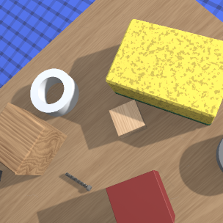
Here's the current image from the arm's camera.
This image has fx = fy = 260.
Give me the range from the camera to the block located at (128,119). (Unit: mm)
About 261mm from the camera.
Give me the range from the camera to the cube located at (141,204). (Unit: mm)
About 213mm from the camera.
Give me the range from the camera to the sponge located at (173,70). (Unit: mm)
About 241mm from the camera.
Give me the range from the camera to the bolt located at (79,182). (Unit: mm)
About 273mm from the camera.
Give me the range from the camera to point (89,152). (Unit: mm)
About 284mm from the camera.
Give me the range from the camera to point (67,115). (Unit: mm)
About 302mm from the camera.
